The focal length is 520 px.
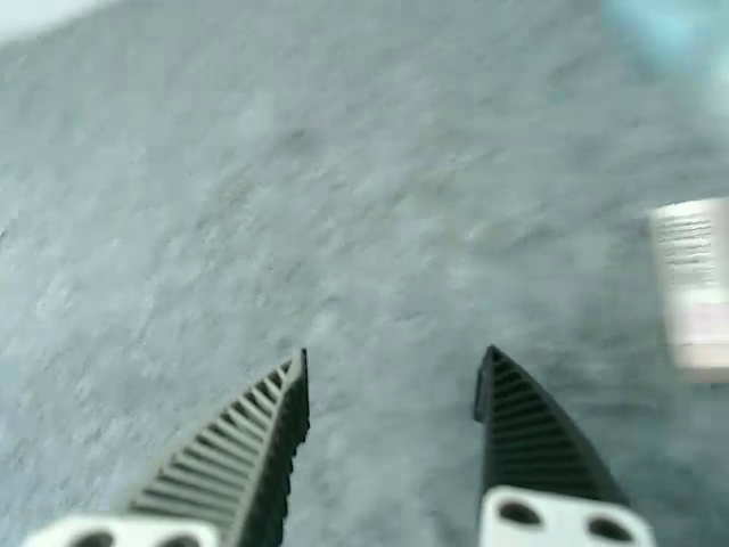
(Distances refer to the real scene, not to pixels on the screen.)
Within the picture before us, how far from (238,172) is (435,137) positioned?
94 millimetres

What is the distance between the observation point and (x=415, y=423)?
17.6 centimetres

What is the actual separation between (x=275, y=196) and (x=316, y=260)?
41 mm

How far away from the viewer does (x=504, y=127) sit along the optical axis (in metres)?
0.214

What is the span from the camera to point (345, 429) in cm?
18.1

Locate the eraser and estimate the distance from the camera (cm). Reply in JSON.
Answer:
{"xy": [695, 286], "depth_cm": 15.8}

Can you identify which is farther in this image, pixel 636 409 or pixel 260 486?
pixel 636 409

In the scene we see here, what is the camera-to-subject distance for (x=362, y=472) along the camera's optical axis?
17.5cm

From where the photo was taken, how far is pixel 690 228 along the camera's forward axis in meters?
0.163

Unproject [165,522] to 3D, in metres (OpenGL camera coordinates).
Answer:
(-0.026, -0.034, -0.072)

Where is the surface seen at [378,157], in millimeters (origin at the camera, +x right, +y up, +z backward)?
(10, 51, -227)

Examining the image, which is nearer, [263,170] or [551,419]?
[551,419]

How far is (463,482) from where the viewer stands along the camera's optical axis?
16.6cm

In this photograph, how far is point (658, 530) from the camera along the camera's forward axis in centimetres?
14.8

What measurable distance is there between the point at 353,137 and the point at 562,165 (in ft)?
0.299

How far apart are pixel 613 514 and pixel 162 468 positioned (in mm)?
69

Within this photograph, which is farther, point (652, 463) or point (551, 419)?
point (652, 463)

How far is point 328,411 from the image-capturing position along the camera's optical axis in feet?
0.607
